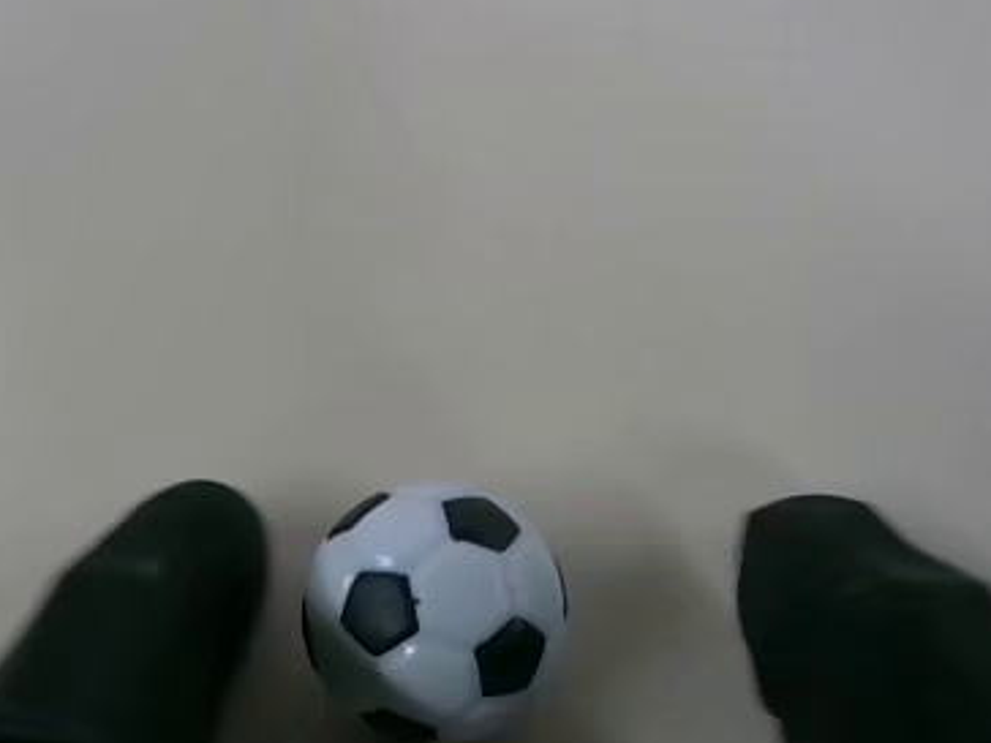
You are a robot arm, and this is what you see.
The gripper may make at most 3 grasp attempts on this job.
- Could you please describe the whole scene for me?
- A glossy white ball with black pentagon patches sits near the bottom of the view, between two dark, blurry gripper fingers. The rest of the view is a plain greyish-beige surface with soft shadows.
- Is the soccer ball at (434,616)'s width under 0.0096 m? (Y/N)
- N
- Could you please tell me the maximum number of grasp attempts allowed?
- At most 3 grasp attempts are allowed.
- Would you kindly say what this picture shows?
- It shows a black and white toy soccer ball between two dark gripper fingers, above a plain pale surface.
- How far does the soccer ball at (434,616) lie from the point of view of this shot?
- 0.083 m
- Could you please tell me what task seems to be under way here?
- The gripper seems to be picking up or releasing a small ball.
